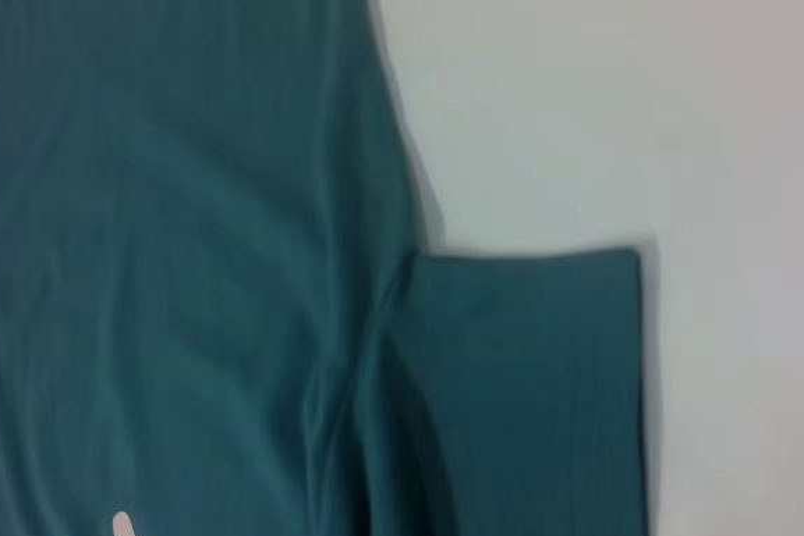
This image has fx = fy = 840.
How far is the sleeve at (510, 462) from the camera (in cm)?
26.9
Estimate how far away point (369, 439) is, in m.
0.28
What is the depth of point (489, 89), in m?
0.30
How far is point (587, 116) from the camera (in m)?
0.27
